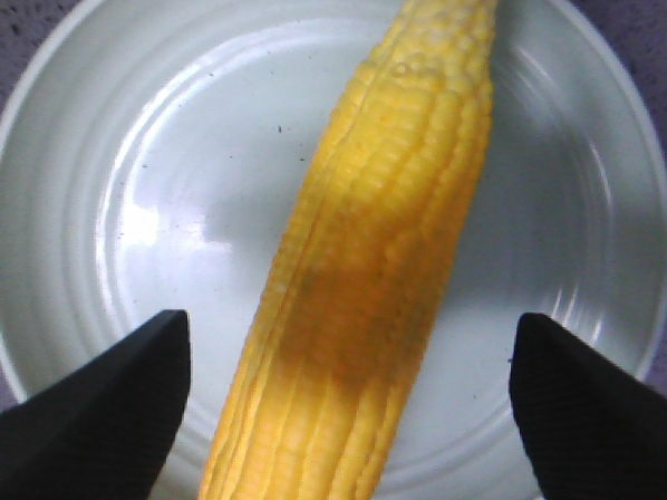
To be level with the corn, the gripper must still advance 9 mm.
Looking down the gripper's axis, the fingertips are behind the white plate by 71 mm.
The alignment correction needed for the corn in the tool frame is 6 mm to the left and 9 mm down.
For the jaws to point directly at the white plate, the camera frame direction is up.
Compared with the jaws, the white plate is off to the left.
